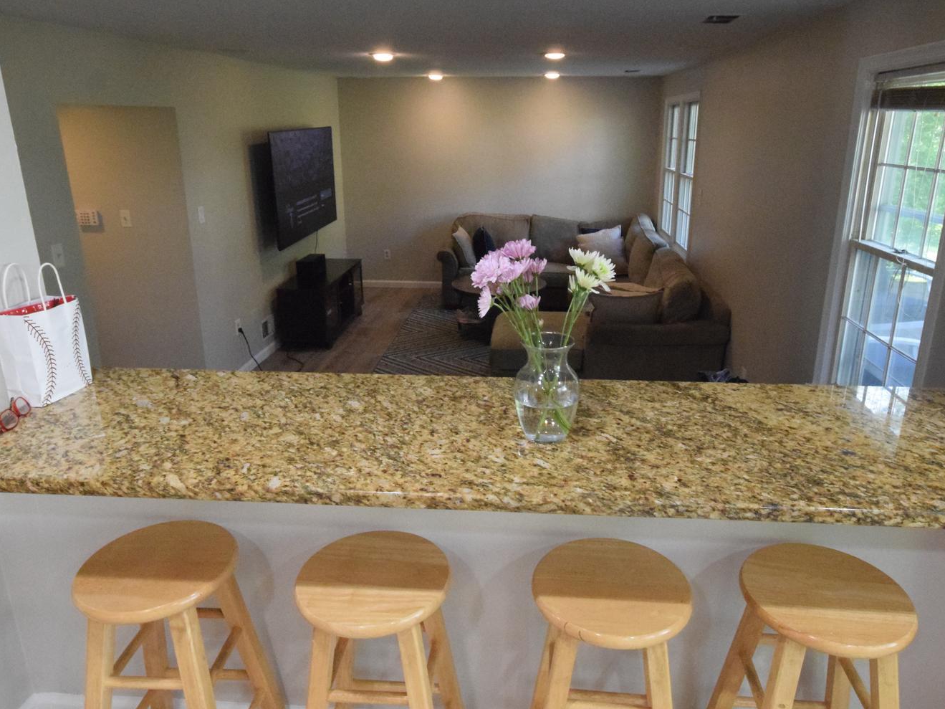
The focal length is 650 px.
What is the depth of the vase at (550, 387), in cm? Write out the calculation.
Edge pixels: (545, 330), (545, 443)
True span ≈ 23.9 cm
Span in the image = 443 − 330 = 113 px
Distance = focal length × true span / span in the image = 650 × 23.9 / 113 = 137.5 cm
